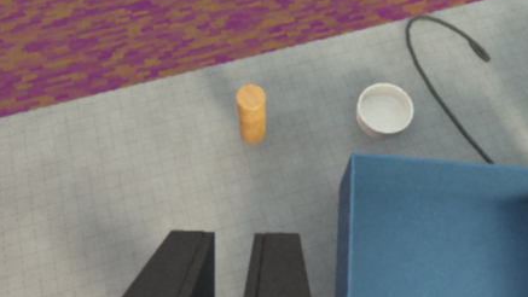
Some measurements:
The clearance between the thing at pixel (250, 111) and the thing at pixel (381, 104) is 0.09 meters.
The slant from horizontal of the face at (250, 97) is 0 degrees.
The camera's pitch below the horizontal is 68 degrees.
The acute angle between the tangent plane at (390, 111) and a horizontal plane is 0 degrees.
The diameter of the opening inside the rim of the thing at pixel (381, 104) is 0.05 meters.
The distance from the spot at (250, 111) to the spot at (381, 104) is 0.15 meters.
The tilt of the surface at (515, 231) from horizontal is 0 degrees.
